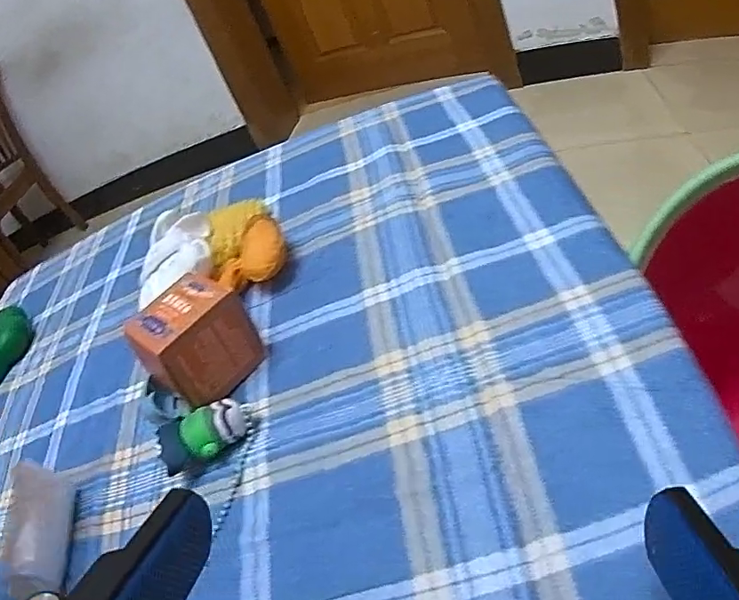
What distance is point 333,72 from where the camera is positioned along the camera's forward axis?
6.725 feet

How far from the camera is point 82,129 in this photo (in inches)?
78.44

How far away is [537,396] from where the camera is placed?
0.641 feet

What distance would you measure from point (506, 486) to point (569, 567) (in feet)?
0.122

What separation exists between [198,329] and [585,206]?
0.657 ft

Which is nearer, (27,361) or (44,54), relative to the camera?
(27,361)

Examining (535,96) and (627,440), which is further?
(535,96)

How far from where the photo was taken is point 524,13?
150.8 centimetres

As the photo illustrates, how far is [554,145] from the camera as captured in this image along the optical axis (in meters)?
1.362

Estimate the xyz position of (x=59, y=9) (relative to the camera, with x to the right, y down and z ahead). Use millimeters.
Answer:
(-1194, -1108, 1609)

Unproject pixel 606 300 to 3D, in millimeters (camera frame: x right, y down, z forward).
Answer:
(99, -1, 215)

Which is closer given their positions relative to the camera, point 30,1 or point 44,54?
point 30,1

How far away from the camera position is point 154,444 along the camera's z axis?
0.259m

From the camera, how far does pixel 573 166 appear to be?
4.157ft

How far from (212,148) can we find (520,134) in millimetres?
1898

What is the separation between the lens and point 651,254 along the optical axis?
0.940ft

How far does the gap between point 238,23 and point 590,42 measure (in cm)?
121.3

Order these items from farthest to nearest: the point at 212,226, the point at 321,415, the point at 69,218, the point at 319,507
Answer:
the point at 69,218
the point at 212,226
the point at 321,415
the point at 319,507

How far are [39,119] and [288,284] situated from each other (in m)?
2.285

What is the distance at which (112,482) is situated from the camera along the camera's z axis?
0.820ft

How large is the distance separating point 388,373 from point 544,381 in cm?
6.8

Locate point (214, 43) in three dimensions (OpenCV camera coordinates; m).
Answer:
(-0.555, -0.899, 1.712)

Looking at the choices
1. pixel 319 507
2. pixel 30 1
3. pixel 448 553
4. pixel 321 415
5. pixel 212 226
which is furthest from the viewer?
pixel 30 1
